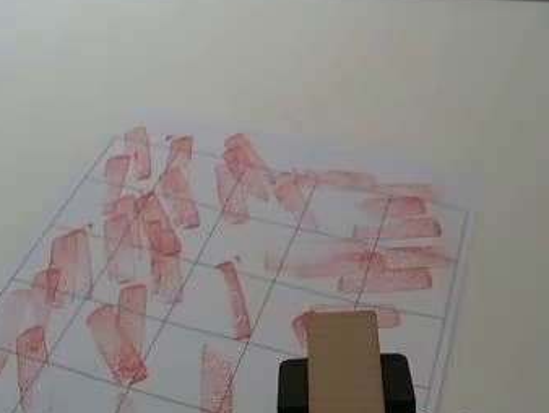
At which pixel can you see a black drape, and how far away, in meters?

The camera can't see the black drape from here.

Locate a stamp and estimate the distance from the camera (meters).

(345, 404), 0.15m

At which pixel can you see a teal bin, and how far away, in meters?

I don't see any teal bin in this image.

